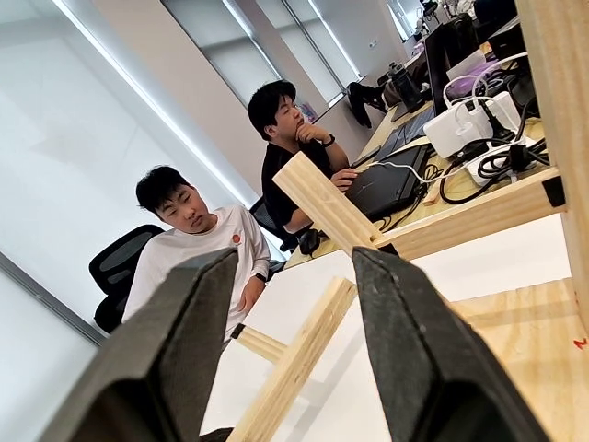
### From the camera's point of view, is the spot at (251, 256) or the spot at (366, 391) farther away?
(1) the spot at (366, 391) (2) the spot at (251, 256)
2

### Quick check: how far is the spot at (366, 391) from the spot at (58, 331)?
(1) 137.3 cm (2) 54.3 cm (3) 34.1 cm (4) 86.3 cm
1

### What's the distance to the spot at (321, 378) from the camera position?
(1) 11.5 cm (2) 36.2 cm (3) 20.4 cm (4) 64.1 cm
2

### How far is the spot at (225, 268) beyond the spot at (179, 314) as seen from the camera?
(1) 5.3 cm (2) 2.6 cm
2

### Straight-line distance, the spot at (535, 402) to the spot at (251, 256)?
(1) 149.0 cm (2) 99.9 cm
2

